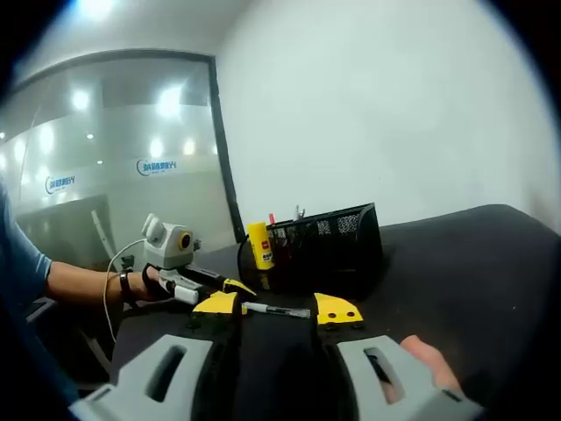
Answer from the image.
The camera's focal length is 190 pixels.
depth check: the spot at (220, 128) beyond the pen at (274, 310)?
Yes.
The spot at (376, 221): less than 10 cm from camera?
No.
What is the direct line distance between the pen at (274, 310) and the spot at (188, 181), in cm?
98 cm.
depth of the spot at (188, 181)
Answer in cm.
99 cm.
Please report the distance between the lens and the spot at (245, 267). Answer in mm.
318 mm.
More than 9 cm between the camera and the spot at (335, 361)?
No.
